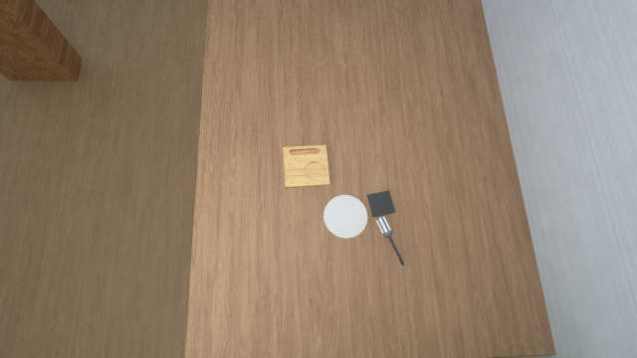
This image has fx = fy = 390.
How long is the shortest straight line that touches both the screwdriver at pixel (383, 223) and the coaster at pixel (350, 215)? 0.7 inches
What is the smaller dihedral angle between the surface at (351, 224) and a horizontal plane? 0°
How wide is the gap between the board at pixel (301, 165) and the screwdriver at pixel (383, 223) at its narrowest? 5.0 inches
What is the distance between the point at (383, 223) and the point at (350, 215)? 2.9 inches
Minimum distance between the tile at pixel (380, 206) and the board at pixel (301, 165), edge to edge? 3.5 inches
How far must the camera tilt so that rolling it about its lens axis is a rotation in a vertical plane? 71°
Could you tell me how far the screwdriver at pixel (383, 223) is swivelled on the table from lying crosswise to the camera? 66°
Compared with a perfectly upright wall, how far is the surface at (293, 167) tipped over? 89°
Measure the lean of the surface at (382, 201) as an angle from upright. 90°
